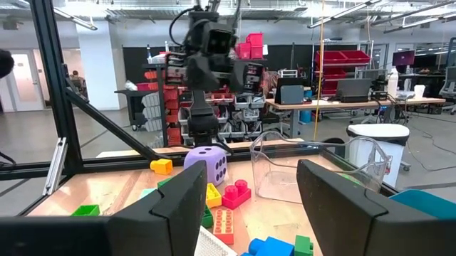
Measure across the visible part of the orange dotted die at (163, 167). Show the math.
True span ≈ 6.3 cm
Edges: (149, 167), (172, 167)
Apparent span = 172 − 149 = 23 px
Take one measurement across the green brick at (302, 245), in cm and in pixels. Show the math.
True span ≈ 2.5 cm
Edges: (295, 245), (313, 245)
Apparent span = 313 − 295 = 18 px
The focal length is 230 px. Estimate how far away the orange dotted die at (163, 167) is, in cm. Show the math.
Distance from the camera = focal length × true span ÷ apparent span = 230 × 6.3 ÷ 23 = 63.0 cm
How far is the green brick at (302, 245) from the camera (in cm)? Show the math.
Distance from the camera = focal length × true span ÷ apparent span = 230 × 2.5 ÷ 18 = 31.9 cm
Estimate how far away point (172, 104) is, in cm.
256.9
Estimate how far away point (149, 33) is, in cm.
485.8
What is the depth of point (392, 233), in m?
0.051
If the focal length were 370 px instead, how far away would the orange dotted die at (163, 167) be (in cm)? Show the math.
Distance from the camera = focal length × true span ÷ apparent span = 370 × 6.3 ÷ 23 = 101.3 cm
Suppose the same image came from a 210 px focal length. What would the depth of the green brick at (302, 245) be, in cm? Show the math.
Distance from the camera = focal length × true span ÷ apparent span = 210 × 2.5 ÷ 18 = 29.2 cm
